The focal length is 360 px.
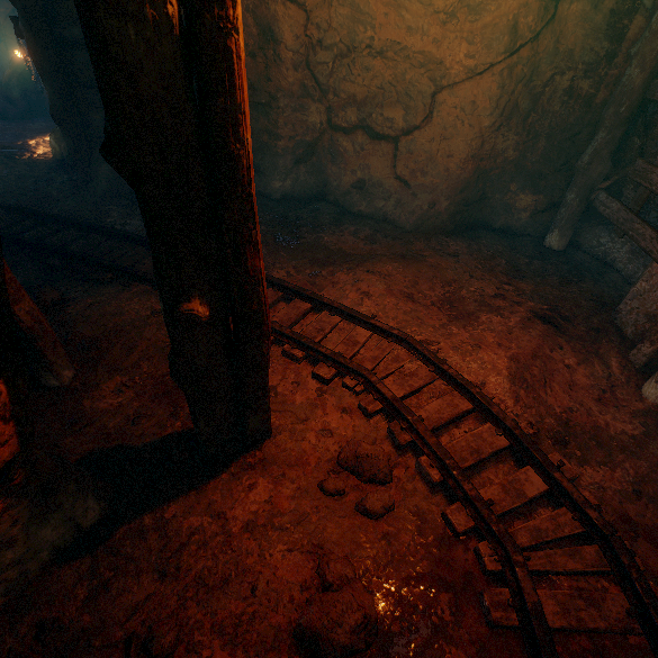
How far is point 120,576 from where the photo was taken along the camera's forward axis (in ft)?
7.15

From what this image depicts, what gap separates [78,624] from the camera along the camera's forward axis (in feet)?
6.56

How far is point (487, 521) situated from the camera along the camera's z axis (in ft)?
7.73

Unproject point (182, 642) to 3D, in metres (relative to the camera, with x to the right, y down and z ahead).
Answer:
(-0.78, 1.68, 1.88)

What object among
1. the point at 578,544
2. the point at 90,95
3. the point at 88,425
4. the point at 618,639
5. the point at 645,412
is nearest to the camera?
the point at 618,639

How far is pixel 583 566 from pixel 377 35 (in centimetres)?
623

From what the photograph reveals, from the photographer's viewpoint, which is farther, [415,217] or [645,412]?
[415,217]

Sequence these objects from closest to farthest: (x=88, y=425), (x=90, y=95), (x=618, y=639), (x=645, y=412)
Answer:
(x=618, y=639)
(x=88, y=425)
(x=645, y=412)
(x=90, y=95)

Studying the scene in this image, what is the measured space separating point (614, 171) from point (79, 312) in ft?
25.1

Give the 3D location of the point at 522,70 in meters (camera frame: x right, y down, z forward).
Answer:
(2.65, -3.54, 5.02)

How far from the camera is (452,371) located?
3425 millimetres

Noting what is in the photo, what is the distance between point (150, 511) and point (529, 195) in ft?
22.8

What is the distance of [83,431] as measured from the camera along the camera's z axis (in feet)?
9.62

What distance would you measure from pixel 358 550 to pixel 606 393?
3.08 m

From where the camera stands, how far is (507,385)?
3.45m

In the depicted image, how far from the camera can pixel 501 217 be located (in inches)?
253

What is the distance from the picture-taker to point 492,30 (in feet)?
15.6

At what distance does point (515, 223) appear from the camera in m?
6.46

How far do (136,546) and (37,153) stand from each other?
9116 millimetres

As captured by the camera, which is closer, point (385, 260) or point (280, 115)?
point (385, 260)

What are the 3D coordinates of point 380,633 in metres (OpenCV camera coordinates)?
(0.29, 1.70, 1.96)

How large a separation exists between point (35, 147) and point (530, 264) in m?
10.5

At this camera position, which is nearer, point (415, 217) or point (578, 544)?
point (578, 544)
